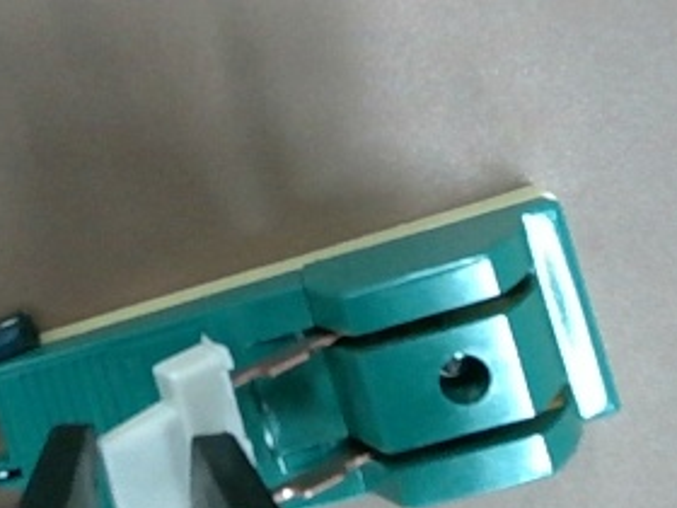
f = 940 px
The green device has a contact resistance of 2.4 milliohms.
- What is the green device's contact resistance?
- Its contact resistance is 2.4 milliohms.
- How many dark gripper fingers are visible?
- Two fingers
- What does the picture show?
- A glossy green device with copper-coloured metal strips and a white piece lies on a plain greyish-brown surface, with dark gripper fingers at the bottom edge.
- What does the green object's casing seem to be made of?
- Shiny plastic
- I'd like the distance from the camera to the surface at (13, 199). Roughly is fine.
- 207 millimeters
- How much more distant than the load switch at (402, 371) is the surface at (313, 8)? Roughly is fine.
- 34 millimeters
